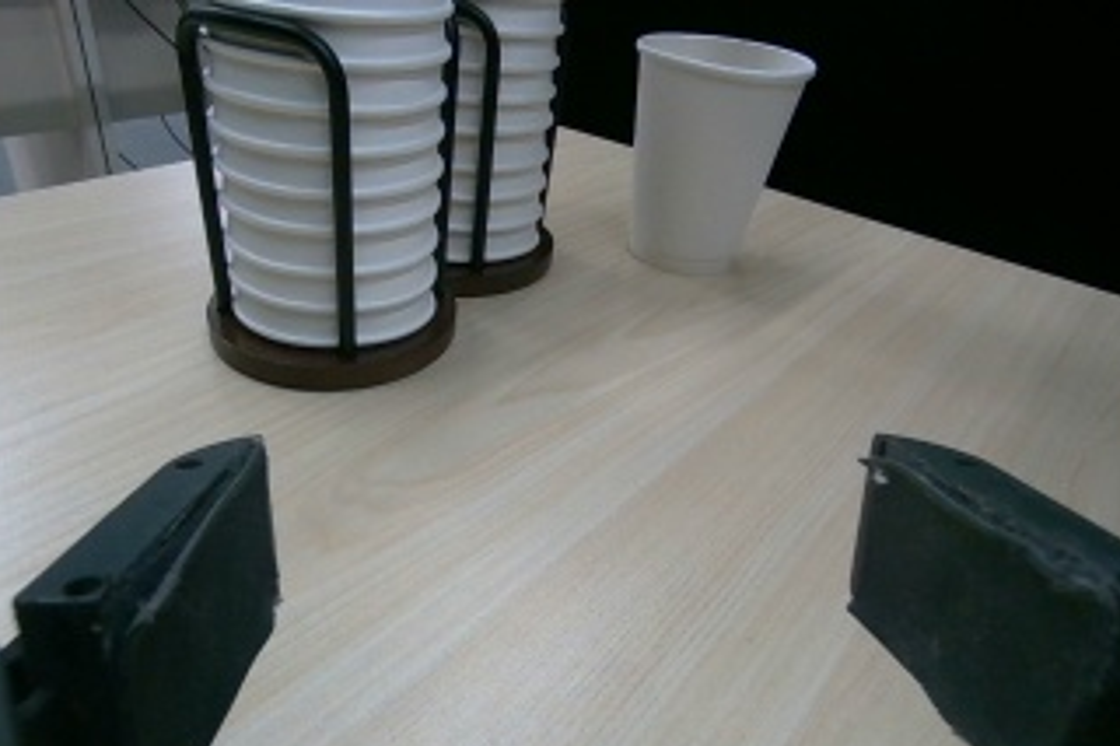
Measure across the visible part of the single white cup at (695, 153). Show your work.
Actual size ≈ 7.2 cm
Opposite edges: (633, 150), (776, 157)
Size in pixels = √((776 − 633)² + (157 − 150)²) = 143 px
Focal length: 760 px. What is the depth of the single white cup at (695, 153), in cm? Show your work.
Depth = focal length × actual size / size in pixels = 760 × 7.2 / 143 = 38.3 cm
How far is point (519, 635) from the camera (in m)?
0.211
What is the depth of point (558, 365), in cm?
32.9
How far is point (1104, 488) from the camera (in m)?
0.289
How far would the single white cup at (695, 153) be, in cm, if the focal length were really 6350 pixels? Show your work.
Depth = focal length × actual size / size in pixels = 6350 × 7.2 / 143 = 319.7 cm
